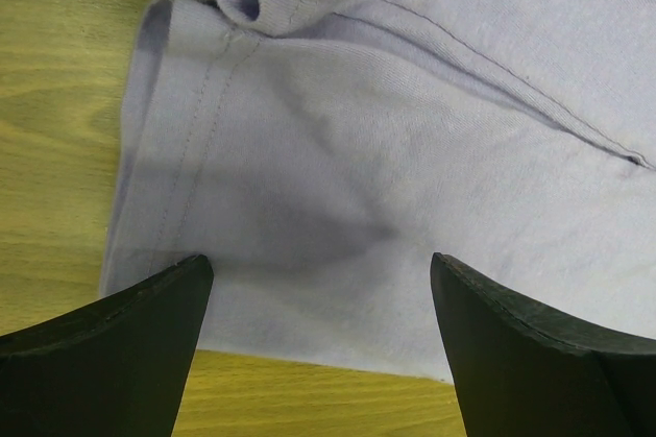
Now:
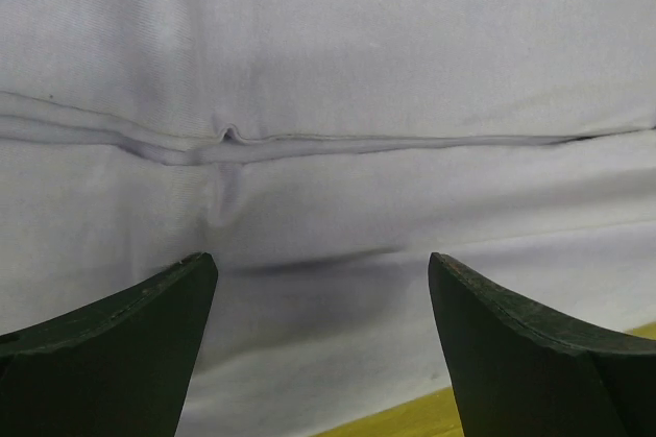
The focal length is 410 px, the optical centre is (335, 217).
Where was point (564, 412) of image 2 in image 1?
on the gripper
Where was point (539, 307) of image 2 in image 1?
on the gripper
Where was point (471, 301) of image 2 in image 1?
on the gripper
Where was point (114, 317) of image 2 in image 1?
on the gripper
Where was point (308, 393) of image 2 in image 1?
hidden
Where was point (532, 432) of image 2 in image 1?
on the gripper
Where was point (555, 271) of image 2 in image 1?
out of view
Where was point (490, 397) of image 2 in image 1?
on the gripper
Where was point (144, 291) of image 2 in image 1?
on the gripper
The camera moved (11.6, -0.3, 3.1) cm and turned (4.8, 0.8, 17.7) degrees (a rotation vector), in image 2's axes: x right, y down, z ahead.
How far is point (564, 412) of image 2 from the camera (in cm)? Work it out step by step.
Same point in image 1: it moves with the camera, so can't triangulate
Estimated depth ≈ 6.4 cm
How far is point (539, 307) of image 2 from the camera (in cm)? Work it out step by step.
Same point in image 1: it moves with the camera, so can't triangulate
Estimated depth ≈ 9.3 cm
